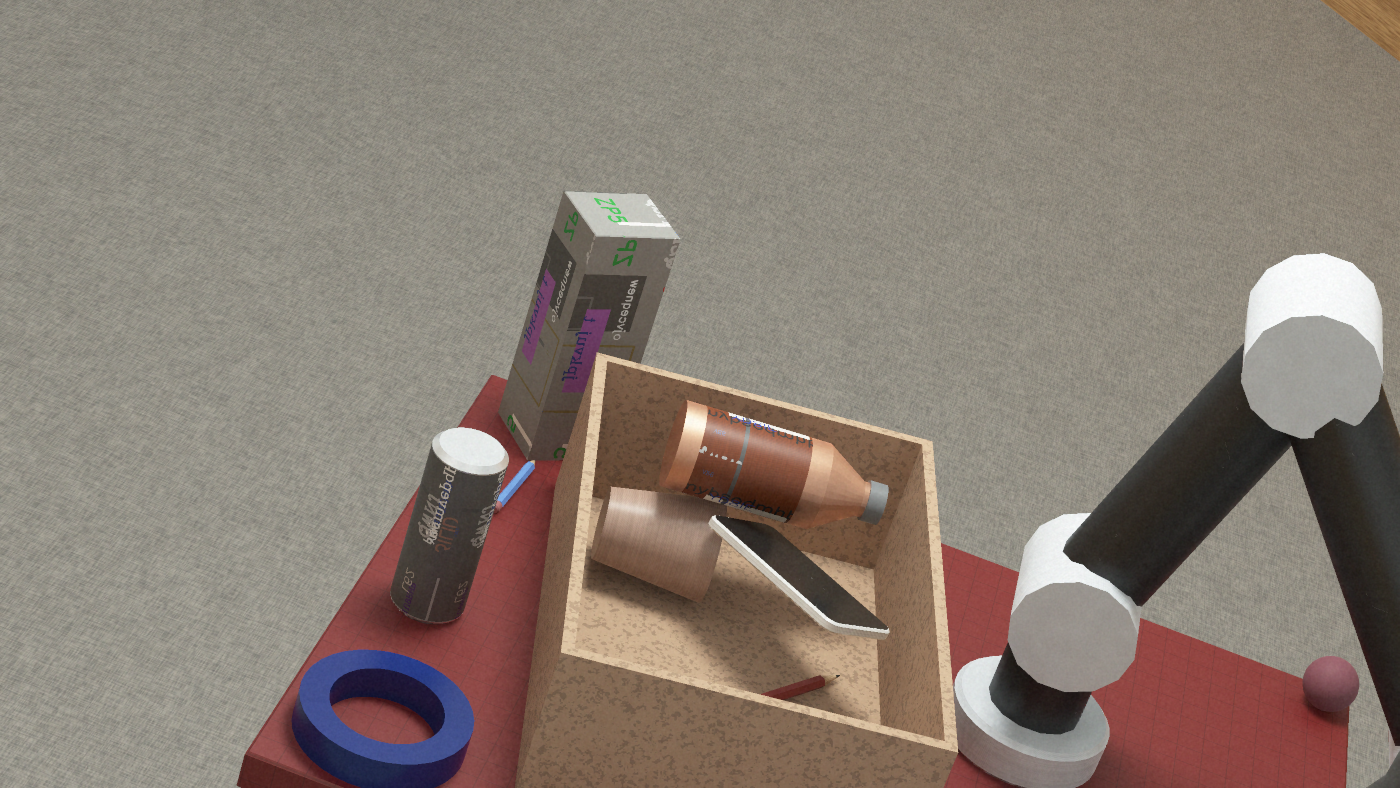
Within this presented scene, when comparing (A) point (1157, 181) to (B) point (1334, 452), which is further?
(A) point (1157, 181)

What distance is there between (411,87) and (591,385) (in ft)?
8.117

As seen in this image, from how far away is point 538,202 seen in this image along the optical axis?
167.71 inches

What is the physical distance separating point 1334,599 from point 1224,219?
1.166 metres

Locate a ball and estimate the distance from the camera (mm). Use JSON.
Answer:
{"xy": [1330, 683], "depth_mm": 2171}

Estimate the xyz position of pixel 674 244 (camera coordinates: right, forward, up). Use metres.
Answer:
(-0.019, 2.110, 0.111)

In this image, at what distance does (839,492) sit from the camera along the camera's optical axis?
2.028 meters

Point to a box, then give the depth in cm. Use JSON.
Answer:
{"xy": [585, 311], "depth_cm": 211.2}

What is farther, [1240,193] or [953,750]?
[1240,193]

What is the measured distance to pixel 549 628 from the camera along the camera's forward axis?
1891 mm

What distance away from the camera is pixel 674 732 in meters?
1.799

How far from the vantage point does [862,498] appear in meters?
2.042

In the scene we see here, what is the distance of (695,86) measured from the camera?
15.680 ft

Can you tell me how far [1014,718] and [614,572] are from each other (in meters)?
0.308

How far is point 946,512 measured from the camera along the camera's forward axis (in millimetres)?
3834

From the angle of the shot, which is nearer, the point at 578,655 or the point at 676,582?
the point at 578,655

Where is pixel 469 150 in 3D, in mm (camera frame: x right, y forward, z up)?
(-351, 4340, 371)

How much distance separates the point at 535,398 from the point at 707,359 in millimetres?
1846

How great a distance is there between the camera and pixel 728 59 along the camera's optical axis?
4915 millimetres
